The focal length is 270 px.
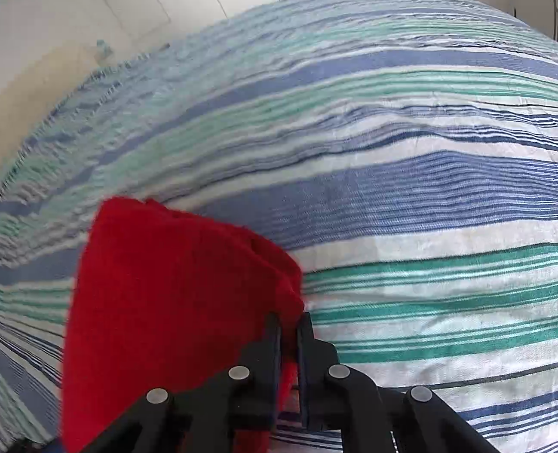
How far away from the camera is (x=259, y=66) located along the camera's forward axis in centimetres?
34.4

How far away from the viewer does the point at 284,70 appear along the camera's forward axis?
0.303 meters

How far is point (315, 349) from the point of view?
0.087m

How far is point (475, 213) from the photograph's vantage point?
11.8 centimetres

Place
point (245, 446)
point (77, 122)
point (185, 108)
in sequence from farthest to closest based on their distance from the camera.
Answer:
1. point (77, 122)
2. point (185, 108)
3. point (245, 446)

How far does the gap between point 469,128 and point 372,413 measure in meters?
0.199

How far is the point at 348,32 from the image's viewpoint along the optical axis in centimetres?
33.8

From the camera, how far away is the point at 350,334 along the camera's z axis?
11.5 centimetres

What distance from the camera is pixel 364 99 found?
208 millimetres

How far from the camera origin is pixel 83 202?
328 mm

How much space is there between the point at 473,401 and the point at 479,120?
196 millimetres

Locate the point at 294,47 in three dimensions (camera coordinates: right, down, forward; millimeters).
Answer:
(23, -291, 355)

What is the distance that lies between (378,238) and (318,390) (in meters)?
0.090

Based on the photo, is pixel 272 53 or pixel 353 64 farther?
pixel 272 53

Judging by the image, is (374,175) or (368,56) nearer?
(374,175)

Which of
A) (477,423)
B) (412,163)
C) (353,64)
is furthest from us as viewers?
(353,64)

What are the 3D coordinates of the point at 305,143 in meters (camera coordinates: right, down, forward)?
(0.020, -0.065, 0.200)

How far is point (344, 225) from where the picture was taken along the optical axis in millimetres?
147

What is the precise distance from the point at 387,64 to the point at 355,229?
0.724 feet

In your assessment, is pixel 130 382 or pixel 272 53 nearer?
pixel 130 382

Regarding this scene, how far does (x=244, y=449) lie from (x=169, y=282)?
0.334 feet

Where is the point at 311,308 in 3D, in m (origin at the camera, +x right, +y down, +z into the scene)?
(0.016, 0.041, 0.129)

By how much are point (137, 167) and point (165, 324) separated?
0.820ft
